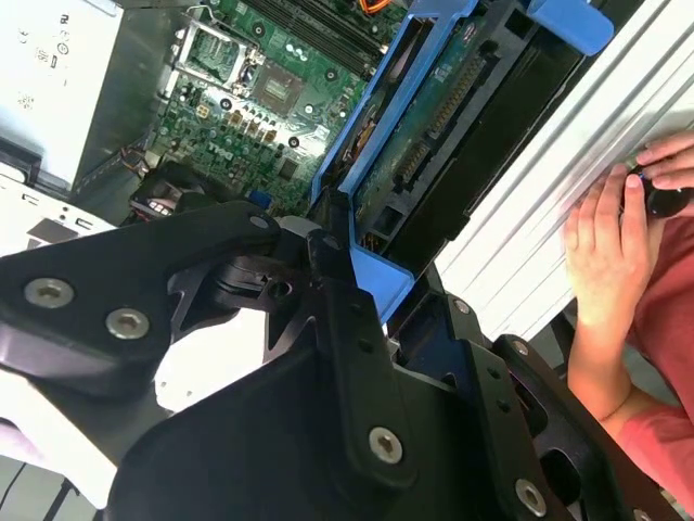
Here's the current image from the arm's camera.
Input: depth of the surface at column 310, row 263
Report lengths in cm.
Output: 10.8 centimeters
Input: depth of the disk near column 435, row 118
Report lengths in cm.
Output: 11.5 centimeters
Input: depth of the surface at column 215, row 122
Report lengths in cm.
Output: 42.6 centimeters
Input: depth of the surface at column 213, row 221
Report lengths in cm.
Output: 9.9 centimeters
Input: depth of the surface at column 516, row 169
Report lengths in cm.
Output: 47.6 centimeters
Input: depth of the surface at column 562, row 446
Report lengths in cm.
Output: 9.7 centimeters
